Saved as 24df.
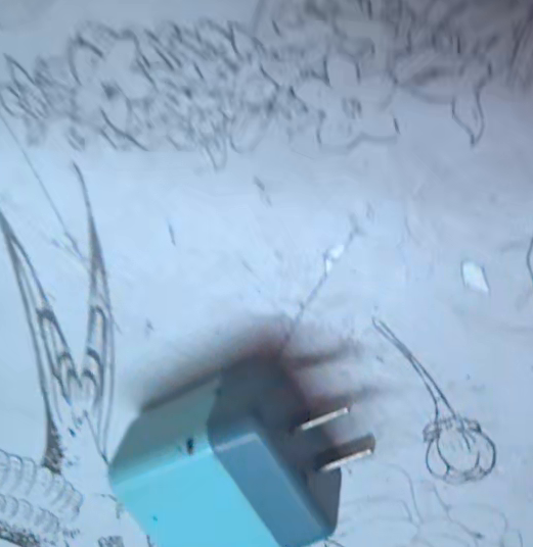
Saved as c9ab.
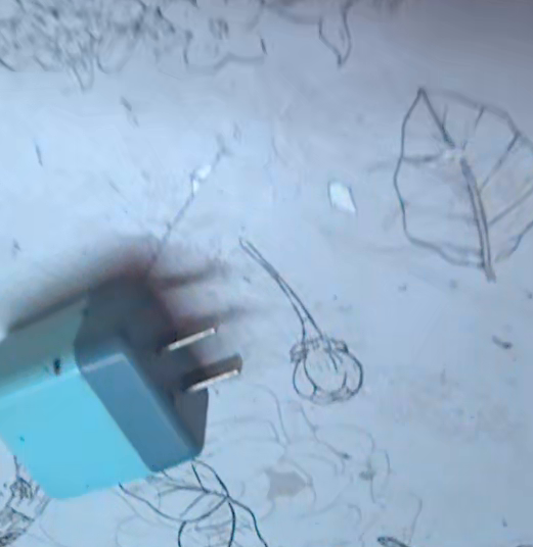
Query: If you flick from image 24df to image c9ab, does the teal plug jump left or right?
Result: Left
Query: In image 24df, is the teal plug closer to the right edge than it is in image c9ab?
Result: Yes
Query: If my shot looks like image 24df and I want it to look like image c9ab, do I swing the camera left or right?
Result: Right
